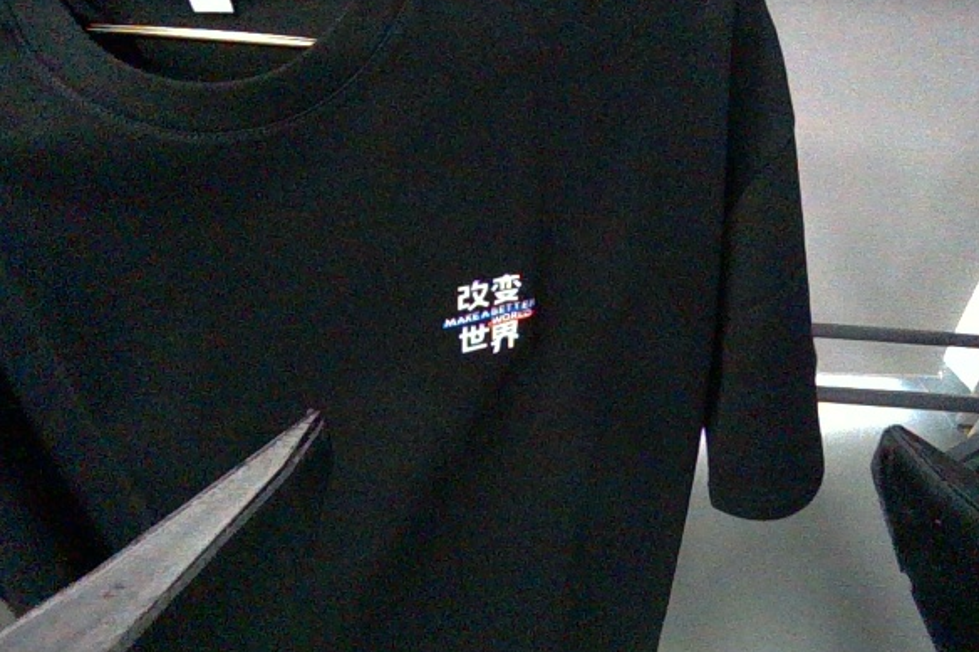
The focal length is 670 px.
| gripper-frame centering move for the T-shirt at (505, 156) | 2.4 cm left, 2.1 cm down |
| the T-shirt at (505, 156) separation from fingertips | 21.7 cm |
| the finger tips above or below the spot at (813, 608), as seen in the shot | above |
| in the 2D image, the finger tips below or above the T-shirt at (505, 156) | below |
